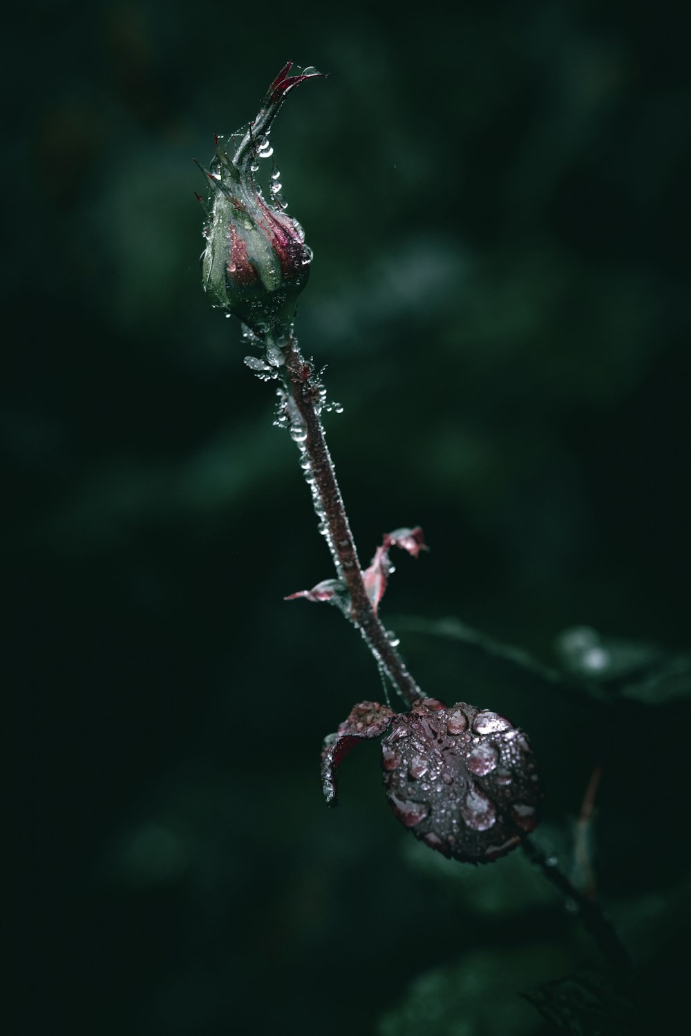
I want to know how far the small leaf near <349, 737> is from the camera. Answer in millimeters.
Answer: Approximately 98 mm.
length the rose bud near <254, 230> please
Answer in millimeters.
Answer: Looks like 28 mm.
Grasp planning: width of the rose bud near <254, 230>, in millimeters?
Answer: 10 mm or so.
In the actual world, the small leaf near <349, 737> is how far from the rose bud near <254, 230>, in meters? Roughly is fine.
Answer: The distance is about 0.06 m.
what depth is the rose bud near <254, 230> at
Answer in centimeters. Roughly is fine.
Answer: Around 9 cm.
